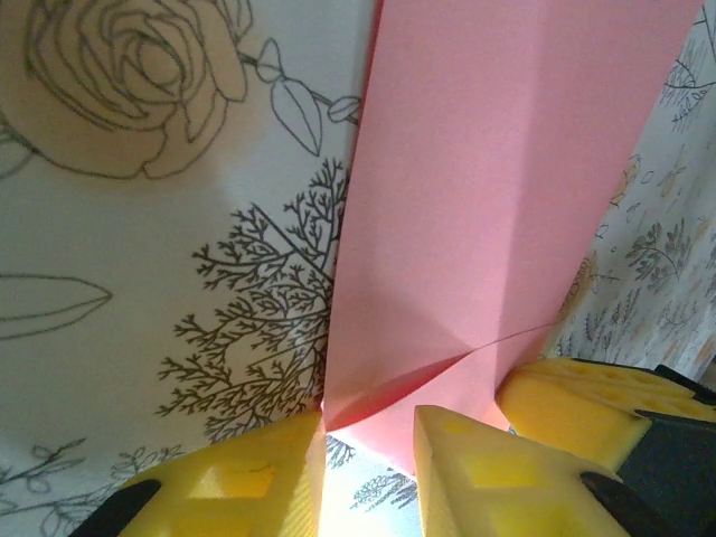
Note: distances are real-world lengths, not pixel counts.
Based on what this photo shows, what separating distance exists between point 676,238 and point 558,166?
147 mm

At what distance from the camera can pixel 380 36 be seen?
0.208 ft

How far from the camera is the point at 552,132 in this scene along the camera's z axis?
98 millimetres

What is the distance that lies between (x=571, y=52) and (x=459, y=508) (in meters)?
0.089

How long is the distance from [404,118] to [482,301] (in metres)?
0.058

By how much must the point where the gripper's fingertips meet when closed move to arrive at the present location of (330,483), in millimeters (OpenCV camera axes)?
(-10, 18, 13)

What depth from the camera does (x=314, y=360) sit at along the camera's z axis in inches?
3.33

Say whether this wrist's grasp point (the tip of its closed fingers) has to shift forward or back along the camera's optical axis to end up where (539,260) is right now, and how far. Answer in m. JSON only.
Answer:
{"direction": "forward", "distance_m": 0.029}

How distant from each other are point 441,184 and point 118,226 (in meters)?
0.056

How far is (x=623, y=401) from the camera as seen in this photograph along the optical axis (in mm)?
134

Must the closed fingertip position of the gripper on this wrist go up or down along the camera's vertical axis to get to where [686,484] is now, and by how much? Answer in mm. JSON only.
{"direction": "down", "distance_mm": 26}

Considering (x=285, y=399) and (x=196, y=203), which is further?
(x=285, y=399)

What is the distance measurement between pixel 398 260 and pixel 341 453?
51 millimetres

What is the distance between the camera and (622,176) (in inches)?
5.46

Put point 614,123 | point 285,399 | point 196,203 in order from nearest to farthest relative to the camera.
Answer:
point 196,203 < point 285,399 < point 614,123

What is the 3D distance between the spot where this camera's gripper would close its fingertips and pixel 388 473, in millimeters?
39

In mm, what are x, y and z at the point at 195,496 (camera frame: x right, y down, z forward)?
(-24, 32, 61)

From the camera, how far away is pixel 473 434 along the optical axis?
0.076m

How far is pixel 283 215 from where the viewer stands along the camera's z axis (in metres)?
0.066

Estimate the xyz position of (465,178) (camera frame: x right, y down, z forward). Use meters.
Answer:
(0.021, -0.018, 0.087)

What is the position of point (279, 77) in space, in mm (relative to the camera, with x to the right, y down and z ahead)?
(-11, -25, 57)

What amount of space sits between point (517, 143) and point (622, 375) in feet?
0.354

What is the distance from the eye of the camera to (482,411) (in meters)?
0.146

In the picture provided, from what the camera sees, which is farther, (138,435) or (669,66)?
(669,66)

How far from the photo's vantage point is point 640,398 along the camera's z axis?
13.5 centimetres

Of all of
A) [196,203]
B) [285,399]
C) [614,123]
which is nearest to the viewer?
[196,203]

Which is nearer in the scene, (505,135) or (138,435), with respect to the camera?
(138,435)
